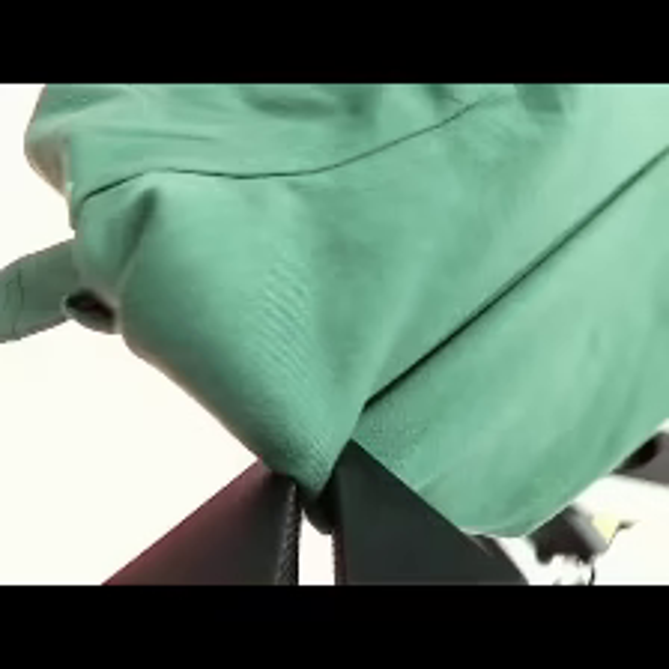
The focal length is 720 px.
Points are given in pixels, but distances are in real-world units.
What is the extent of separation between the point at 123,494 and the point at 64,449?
0.191ft

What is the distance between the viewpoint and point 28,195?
0.579m

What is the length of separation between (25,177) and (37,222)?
40mm

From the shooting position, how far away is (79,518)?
538 mm

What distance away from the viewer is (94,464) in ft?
1.820

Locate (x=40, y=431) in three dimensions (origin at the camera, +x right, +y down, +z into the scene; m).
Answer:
(-0.203, 0.064, 0.538)

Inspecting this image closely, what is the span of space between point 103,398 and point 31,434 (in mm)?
61

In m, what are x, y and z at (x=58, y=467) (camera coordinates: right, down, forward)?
(-0.190, 0.091, 0.539)

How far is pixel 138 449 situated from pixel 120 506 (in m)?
0.047

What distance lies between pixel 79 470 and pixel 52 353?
9.3 centimetres

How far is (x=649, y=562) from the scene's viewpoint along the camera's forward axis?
0.866 meters

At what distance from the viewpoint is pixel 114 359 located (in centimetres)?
58.5

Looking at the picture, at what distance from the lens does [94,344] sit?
22.76 inches

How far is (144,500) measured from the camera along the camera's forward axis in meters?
0.569

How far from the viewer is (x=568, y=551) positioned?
73.0 centimetres

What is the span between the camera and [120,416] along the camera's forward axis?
1.888 ft

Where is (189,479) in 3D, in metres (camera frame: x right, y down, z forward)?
(-0.101, 0.111, 0.596)

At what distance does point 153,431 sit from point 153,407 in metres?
0.020
